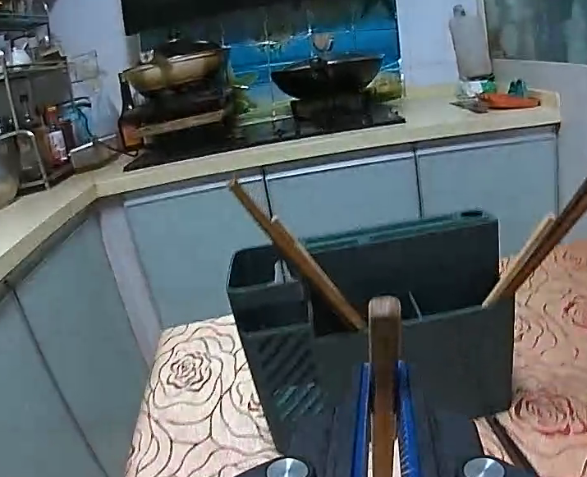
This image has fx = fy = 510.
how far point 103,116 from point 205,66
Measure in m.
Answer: 0.55m
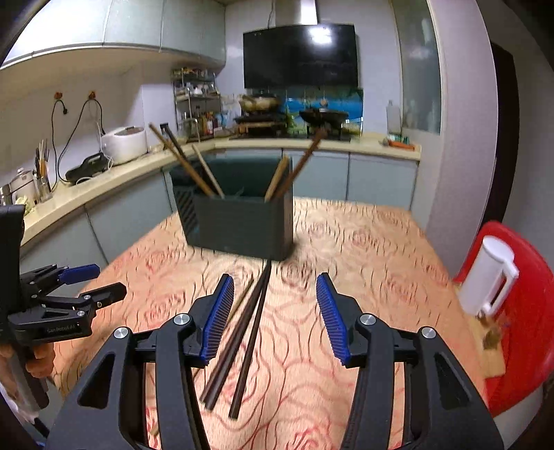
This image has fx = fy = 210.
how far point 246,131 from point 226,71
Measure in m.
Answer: 0.70m
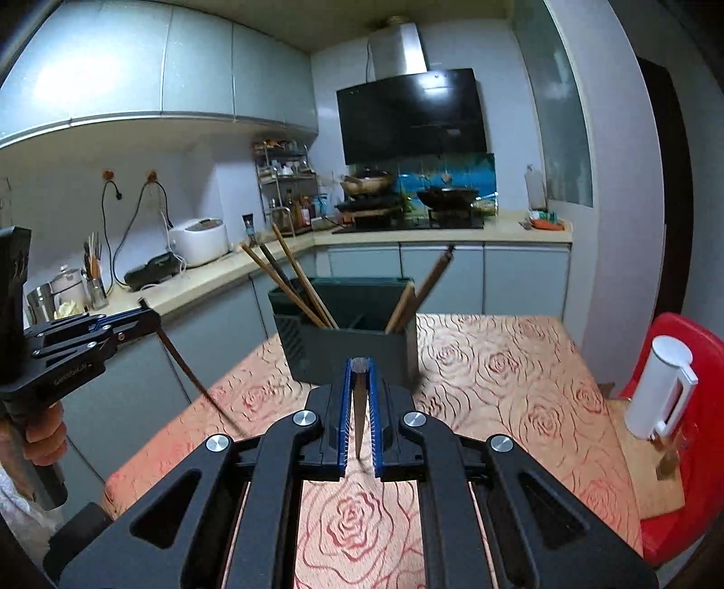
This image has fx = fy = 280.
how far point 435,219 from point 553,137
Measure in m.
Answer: 0.78m
